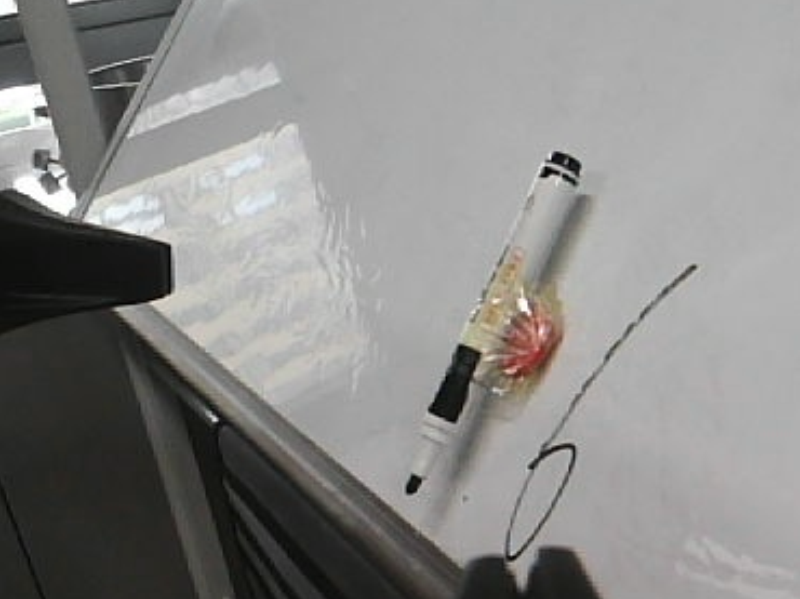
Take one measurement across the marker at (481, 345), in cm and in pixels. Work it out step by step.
Physical size ≈ 14.5 cm
Endpoints: (410, 494), (572, 157)
Size in pixels = √((572 - 410)² + (494 - 157)²) = 374 px
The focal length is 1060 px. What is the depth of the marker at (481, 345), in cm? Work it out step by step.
Depth = focal length · physical size / size in pixels = 1060 · 14.5 / 374 = 41.1 cm
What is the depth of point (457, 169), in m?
0.488
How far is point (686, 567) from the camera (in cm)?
31.9
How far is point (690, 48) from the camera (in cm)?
39.5
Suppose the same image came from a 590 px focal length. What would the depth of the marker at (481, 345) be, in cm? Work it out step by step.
Depth = focal length · physical size / size in pixels = 590 · 14.5 / 374 = 22.9 cm
